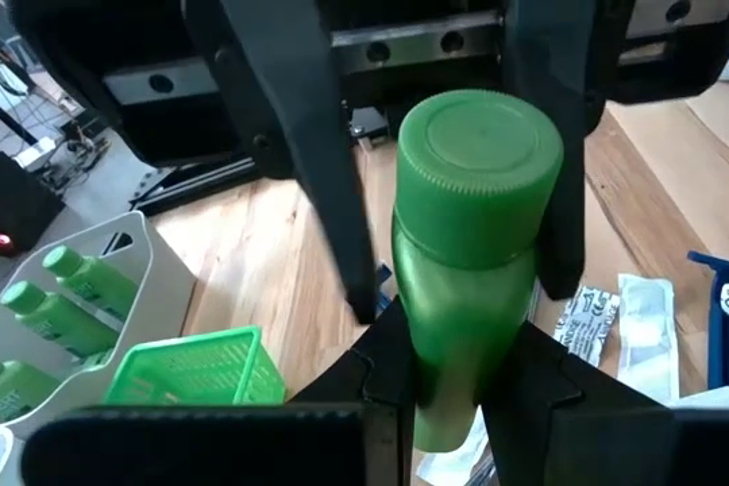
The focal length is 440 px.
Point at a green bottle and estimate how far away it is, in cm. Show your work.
Pixel: (469, 255)
Edges: (393, 256), (531, 288)
Span in pixels = sqrt((531 - 393)**2 + (288 - 256)**2) = 142 px
True span ~ 2.2 cm
Distance = focal length * true span / span in pixels = 440 * 2.2 / 142 = 6.8 cm
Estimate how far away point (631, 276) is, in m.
0.26
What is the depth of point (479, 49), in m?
0.12
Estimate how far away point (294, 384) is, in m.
0.31
